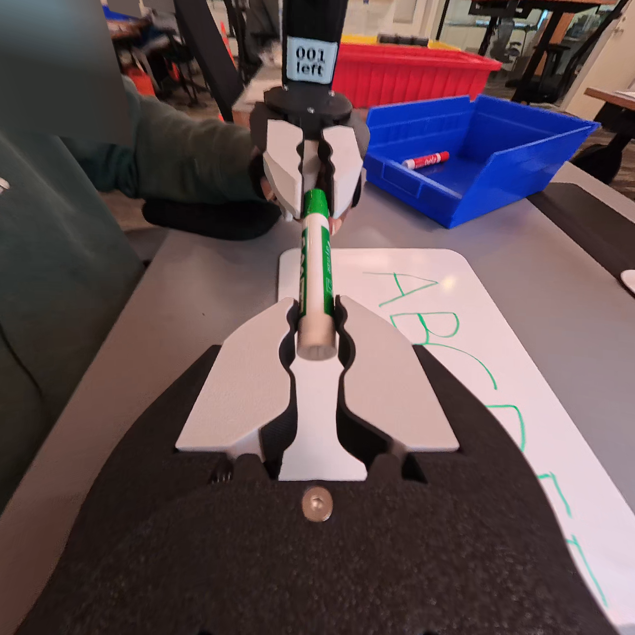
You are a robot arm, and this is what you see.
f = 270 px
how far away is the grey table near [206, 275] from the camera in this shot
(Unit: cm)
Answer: 29.6 cm
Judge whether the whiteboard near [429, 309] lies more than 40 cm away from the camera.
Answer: no
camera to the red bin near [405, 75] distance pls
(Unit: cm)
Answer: 65.4 cm
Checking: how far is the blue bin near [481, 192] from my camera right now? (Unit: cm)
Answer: 34.6 cm
